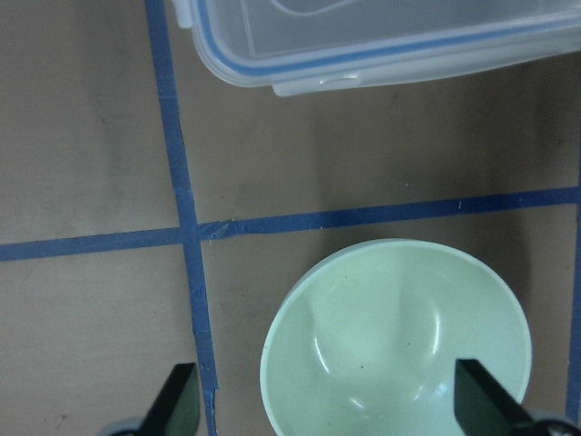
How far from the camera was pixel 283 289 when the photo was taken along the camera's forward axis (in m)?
0.254

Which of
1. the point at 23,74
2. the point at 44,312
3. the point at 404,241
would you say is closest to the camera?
the point at 404,241

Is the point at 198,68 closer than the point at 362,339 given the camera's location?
Yes

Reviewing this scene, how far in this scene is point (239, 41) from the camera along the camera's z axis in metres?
0.151

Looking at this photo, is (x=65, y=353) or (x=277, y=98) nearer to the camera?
(x=277, y=98)

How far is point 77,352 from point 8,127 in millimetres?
135

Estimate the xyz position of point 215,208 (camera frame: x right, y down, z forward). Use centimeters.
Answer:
(-4.4, -0.5, 24.0)

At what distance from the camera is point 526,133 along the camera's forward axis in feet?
0.791

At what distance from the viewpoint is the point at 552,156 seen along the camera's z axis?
0.803 ft

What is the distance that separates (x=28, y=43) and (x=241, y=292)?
0.176 m

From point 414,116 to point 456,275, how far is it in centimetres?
9.0

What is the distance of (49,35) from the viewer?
21.7cm

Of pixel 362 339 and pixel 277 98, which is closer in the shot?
pixel 277 98

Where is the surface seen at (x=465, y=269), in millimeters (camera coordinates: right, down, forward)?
(86, 25, 209)

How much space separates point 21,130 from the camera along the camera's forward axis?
0.226 m

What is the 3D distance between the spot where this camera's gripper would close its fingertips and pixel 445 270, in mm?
99

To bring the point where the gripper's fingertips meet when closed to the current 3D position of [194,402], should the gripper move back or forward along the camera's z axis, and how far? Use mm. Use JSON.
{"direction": "back", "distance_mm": 20}

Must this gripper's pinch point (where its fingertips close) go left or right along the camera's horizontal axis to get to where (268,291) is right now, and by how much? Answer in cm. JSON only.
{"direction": "left", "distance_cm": 2.6}

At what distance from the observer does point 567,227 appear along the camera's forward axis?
254 millimetres

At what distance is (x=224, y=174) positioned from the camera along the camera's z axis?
9.33 inches

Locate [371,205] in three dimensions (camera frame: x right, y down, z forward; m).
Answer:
(0.046, -0.007, 0.245)

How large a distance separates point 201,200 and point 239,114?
0.171 ft

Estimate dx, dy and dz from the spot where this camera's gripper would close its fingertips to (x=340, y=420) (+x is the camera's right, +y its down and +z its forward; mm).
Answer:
(17, 60, 86)

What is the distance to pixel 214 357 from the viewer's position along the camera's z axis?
260mm

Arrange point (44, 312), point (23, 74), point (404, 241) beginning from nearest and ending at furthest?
point (404, 241) < point (23, 74) < point (44, 312)

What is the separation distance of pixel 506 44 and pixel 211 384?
238 millimetres

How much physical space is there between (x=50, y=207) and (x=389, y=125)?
0.639 ft
